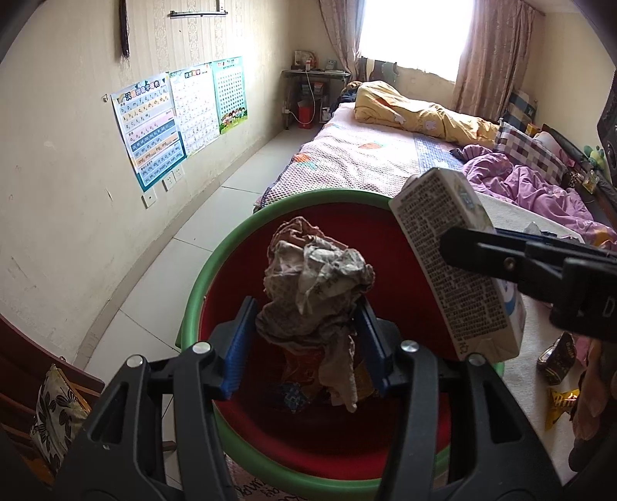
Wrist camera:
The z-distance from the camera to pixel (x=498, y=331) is 7.8 centimeters.
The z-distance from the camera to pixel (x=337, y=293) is 9.7 centimeters.
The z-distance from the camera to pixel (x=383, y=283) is 24.6 centimeters.
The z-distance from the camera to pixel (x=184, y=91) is 107.2 centimeters.
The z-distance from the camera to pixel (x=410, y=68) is 195.8 centimeters.
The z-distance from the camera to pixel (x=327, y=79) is 227.8 centimeters.
